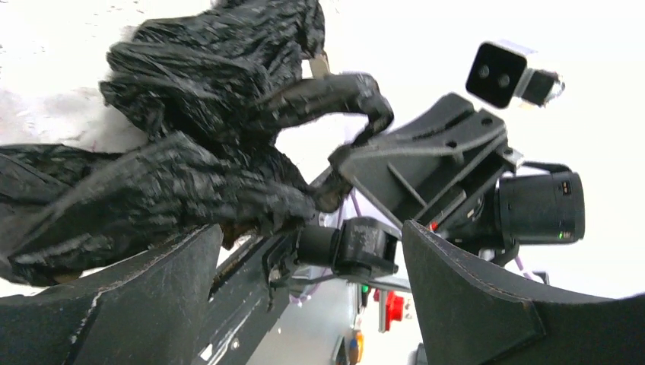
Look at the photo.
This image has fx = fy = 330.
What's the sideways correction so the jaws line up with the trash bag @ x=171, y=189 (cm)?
6.2 cm to the left
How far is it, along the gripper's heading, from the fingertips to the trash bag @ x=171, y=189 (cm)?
1.2 cm
